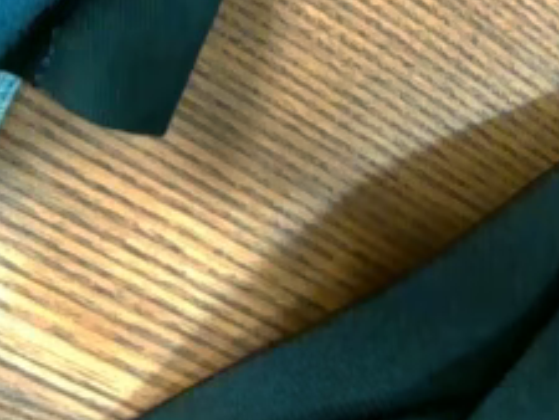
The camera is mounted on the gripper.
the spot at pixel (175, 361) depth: 5.2 inches
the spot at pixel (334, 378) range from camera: 5.3 inches
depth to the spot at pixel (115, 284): 5.0 inches
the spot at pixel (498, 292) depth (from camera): 5.2 inches
